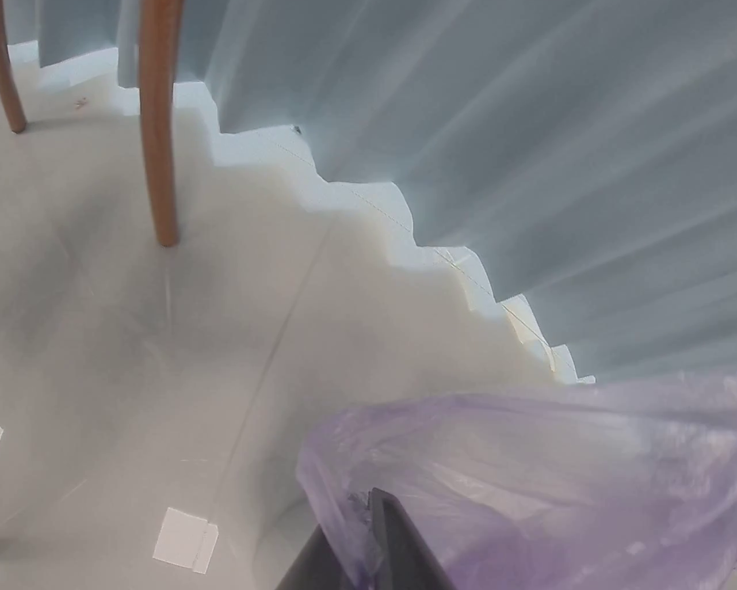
Depth to the point at (448, 167), please.
(A) 44.7cm
(B) 90.2cm
(C) 63.5cm
(D) 128.2cm
(A)
Depth to the point at (168, 223), please.
(A) 15.3cm
(B) 55.1cm
(C) 104.7cm
(D) 29.0cm
(D)
Depth to the point at (548, 380), please.
(A) 316.5cm
(B) 111.5cm
(C) 187.9cm
(D) 66.2cm
(D)
Depth to the point at (238, 517), please.
(A) 39.4cm
(B) 63.0cm
(C) 24.6cm
(D) 15.4cm
(C)
Depth to the point at (542, 151), please.
(A) 32.1cm
(B) 16.1cm
(C) 64.0cm
(A)
